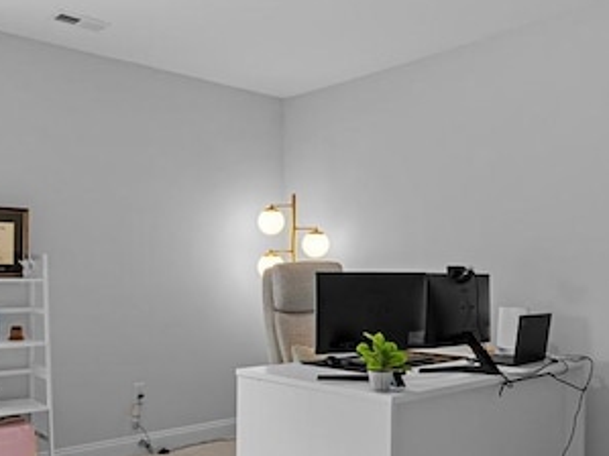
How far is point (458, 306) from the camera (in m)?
3.027
